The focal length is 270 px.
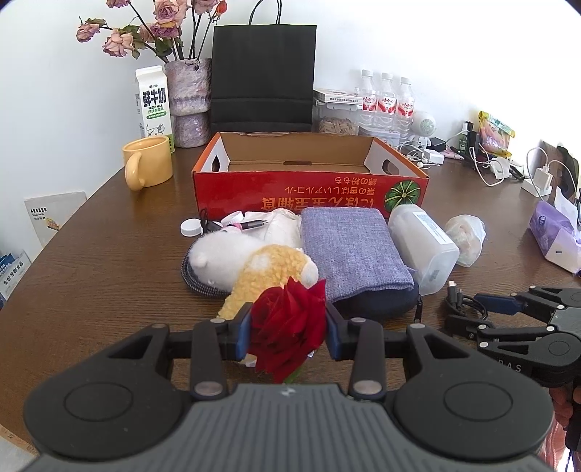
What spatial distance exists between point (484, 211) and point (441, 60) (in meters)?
0.552

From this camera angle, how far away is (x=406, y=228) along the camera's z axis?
0.259m

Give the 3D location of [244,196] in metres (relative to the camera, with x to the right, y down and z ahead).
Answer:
(-0.056, -0.059, 0.338)

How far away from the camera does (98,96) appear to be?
610 mm

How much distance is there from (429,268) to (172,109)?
0.651 meters

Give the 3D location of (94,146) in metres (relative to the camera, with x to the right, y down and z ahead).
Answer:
(-0.661, -0.325, 0.704)

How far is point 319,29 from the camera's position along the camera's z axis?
0.575 metres

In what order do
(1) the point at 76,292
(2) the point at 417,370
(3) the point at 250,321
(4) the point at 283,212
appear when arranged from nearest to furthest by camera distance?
(2) the point at 417,370 → (3) the point at 250,321 → (1) the point at 76,292 → (4) the point at 283,212

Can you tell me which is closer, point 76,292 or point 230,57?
point 76,292

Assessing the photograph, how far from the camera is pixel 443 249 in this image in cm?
21.9

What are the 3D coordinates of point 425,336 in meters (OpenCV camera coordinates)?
(0.050, 0.034, 0.085)

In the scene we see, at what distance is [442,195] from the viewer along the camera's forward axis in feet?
1.565

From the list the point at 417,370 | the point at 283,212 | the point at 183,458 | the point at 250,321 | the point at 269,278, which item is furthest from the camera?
the point at 283,212

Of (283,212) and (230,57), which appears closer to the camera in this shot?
(283,212)

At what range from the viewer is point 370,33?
57.9cm

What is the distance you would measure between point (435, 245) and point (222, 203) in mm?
256

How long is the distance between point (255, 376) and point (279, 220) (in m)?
0.188

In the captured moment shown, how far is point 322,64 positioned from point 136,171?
57.2cm

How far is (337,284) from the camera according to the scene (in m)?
0.223

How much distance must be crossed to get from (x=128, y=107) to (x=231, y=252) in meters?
0.753

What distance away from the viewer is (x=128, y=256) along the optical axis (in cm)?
28.9

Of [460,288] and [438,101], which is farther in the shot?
[438,101]

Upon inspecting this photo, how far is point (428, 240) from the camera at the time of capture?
23.2cm
